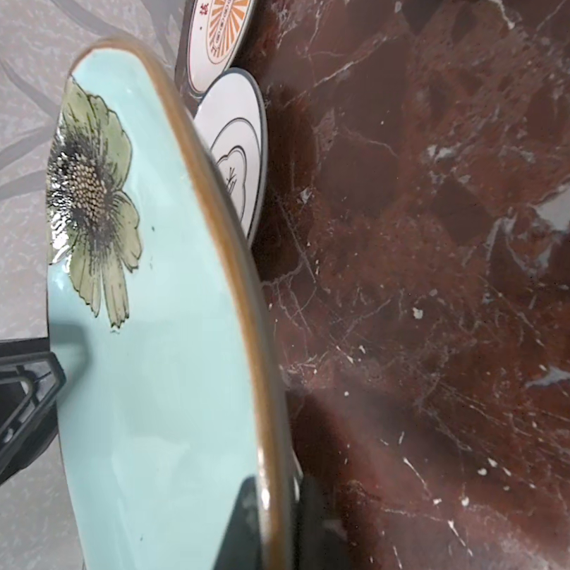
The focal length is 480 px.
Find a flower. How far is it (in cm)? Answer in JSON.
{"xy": [92, 212], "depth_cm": 19.2}
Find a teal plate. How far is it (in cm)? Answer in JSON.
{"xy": [173, 412], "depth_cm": 14.8}
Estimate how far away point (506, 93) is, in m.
0.200
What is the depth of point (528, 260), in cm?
18.1
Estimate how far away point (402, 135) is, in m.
0.251
